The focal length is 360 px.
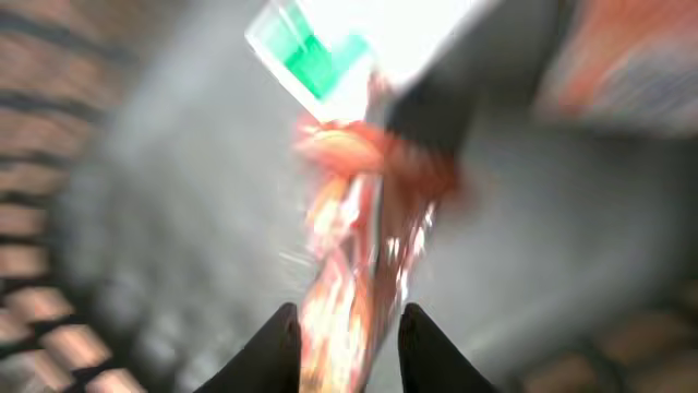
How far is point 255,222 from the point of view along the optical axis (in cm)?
20.1

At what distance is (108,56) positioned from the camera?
0.160 metres

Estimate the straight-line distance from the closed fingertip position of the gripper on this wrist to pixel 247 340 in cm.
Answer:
14.7

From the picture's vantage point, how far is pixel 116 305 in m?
0.230

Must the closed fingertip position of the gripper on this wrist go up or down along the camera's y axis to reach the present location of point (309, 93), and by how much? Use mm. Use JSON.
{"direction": "up", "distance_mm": 81}

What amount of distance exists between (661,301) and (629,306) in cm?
1.1

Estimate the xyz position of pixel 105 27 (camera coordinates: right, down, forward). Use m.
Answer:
(-0.104, -0.072, 0.148)

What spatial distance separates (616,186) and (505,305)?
74mm

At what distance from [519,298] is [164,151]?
0.688 ft

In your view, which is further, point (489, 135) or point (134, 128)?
point (134, 128)

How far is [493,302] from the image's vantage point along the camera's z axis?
176 millimetres

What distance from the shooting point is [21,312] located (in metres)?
0.196

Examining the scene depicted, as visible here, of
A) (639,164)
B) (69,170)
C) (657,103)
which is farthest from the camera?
(69,170)

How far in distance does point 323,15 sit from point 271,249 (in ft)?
0.405

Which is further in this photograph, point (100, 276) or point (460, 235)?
point (100, 276)

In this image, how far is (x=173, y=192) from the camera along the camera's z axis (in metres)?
0.210

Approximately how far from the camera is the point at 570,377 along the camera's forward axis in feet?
0.481

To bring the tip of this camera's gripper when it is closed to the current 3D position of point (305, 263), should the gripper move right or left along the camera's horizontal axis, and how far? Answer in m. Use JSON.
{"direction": "left", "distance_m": 0.024}

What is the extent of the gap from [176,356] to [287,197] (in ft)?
0.446

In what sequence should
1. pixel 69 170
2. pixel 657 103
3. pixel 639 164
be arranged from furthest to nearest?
pixel 69 170 > pixel 639 164 > pixel 657 103

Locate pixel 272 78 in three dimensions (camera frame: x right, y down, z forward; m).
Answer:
(-0.041, -0.062, 0.185)

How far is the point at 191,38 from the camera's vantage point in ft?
0.602

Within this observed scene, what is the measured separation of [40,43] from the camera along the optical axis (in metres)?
0.135

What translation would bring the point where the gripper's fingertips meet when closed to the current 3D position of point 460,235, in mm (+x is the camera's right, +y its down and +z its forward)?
(55, -15, 80)

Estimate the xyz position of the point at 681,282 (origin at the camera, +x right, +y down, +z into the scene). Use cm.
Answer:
(13.8, 3.5, 14.7)

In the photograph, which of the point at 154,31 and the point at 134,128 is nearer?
the point at 154,31

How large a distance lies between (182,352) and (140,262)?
64mm
